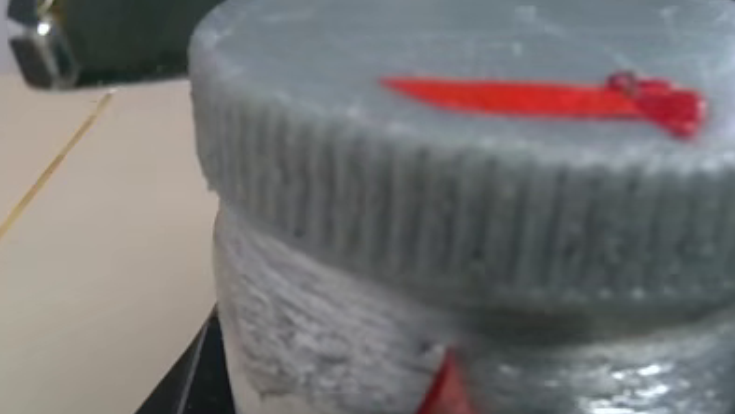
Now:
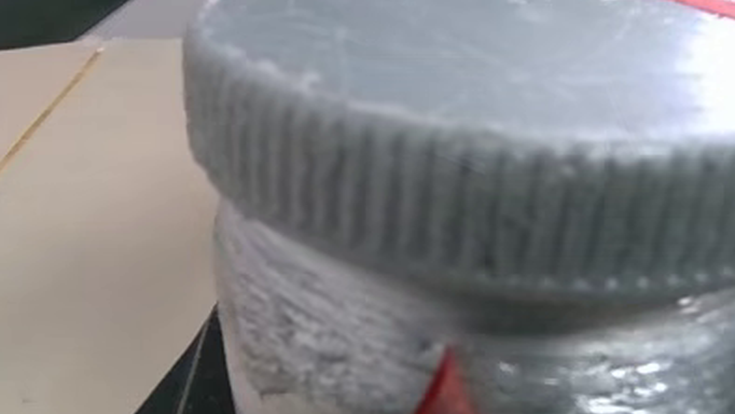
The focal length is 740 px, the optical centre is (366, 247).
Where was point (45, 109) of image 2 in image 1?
[57, 157]
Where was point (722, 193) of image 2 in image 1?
on the gripper
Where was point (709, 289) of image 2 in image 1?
on the gripper
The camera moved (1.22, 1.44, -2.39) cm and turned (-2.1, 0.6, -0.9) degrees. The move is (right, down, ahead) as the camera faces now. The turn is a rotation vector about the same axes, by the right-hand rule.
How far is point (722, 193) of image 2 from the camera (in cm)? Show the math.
Same point in image 1: it moves with the camera, so can't triangulate
Estimated depth: about 5.0 cm
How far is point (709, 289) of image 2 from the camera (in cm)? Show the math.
Same point in image 1: it moves with the camera, so can't triangulate
Estimated depth: about 5.3 cm
